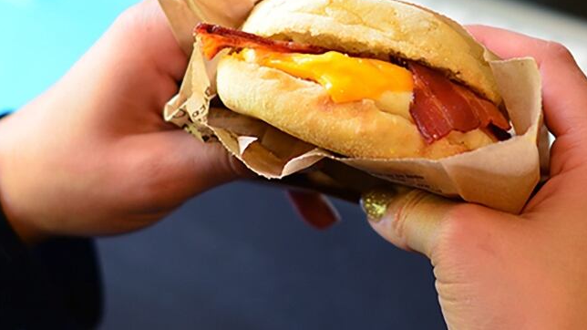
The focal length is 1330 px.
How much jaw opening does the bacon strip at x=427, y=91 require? To fit around the bacon strip at x=427, y=91, the fingers should spread 2.6 centimetres.
